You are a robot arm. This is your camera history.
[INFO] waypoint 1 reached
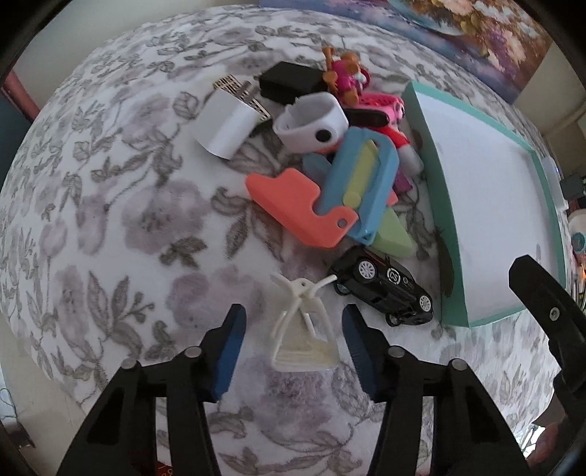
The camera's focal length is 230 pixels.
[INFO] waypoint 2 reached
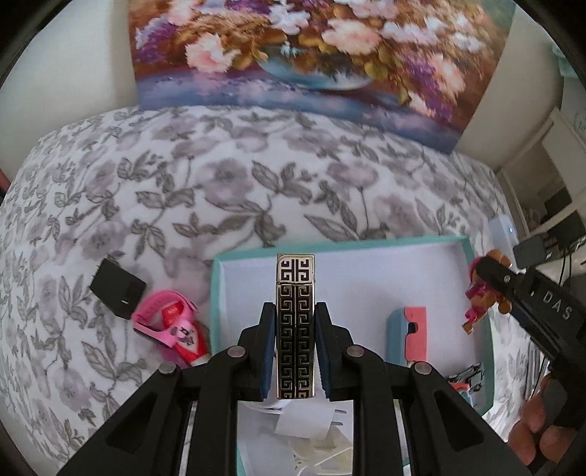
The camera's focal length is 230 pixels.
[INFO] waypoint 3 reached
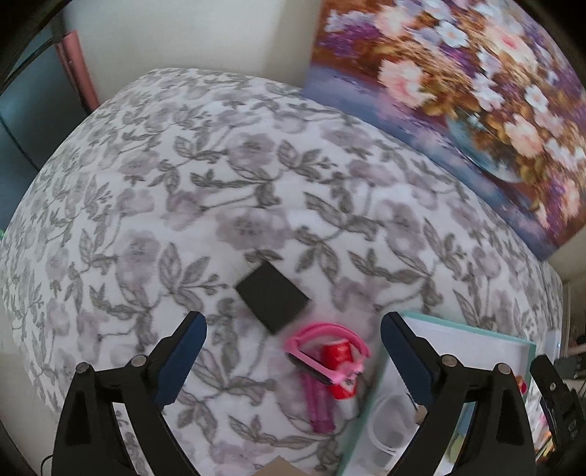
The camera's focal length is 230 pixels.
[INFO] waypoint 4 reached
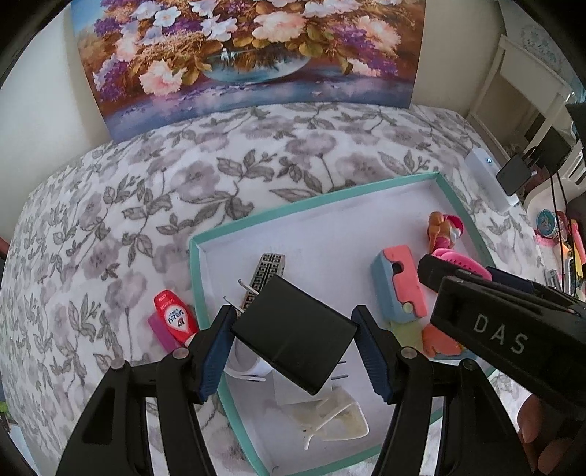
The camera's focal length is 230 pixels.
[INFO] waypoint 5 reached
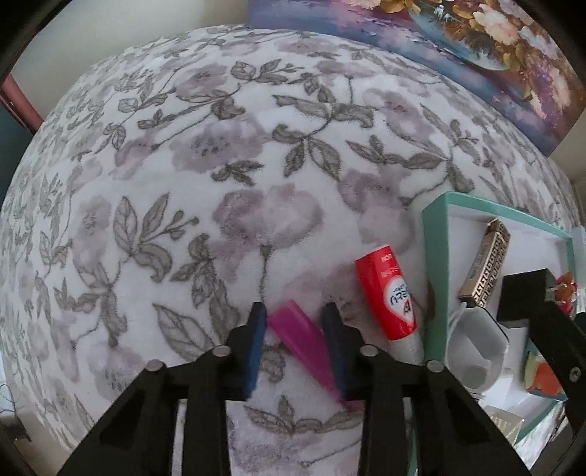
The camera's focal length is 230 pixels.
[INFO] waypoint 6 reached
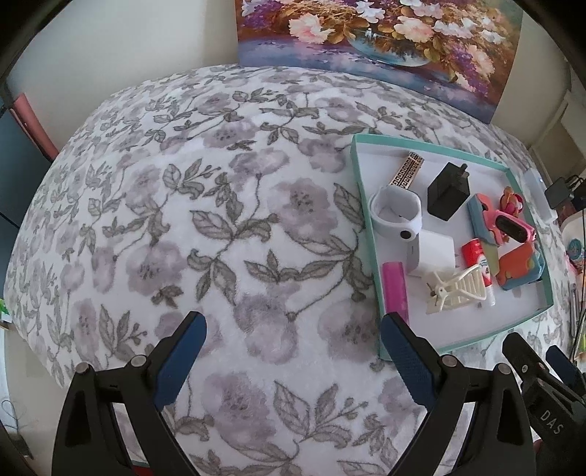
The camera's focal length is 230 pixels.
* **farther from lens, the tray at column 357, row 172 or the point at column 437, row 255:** the tray at column 357, row 172
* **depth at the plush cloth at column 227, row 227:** 21.6 centimetres
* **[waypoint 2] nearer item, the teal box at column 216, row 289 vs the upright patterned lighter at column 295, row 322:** the upright patterned lighter
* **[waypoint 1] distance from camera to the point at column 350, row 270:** 12.0 centimetres
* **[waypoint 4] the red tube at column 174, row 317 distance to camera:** 17.4 centimetres
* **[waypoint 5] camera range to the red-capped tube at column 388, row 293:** 11.1 centimetres
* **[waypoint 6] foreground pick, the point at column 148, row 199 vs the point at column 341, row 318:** the point at column 341, row 318
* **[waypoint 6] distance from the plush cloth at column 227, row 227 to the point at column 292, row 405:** 17.5 centimetres
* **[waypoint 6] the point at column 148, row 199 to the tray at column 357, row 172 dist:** 24.7 centimetres
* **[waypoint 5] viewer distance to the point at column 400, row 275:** 11.6 centimetres
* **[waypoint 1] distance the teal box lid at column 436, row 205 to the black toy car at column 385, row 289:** 9.1 centimetres
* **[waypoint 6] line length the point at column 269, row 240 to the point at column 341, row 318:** 9.6 centimetres
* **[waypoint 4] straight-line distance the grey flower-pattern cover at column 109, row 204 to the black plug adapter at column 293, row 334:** 33.7 centimetres
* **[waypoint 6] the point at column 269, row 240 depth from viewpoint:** 21.1 centimetres
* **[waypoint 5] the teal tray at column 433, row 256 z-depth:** 12.3 centimetres
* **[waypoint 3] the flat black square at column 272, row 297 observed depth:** 17.6 centimetres
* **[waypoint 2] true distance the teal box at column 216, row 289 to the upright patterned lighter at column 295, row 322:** 8.6 centimetres
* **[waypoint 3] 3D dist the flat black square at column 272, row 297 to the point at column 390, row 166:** 24.1 centimetres
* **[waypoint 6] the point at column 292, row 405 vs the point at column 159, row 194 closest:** the point at column 292, row 405
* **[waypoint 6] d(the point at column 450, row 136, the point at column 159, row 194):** 45.4 centimetres
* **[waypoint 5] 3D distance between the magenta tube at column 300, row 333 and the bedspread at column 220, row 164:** 12.7 centimetres
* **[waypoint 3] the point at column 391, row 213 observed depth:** 24.7 centimetres
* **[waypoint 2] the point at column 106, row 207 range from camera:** 21.4 centimetres
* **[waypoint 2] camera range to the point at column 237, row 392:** 6.6 centimetres
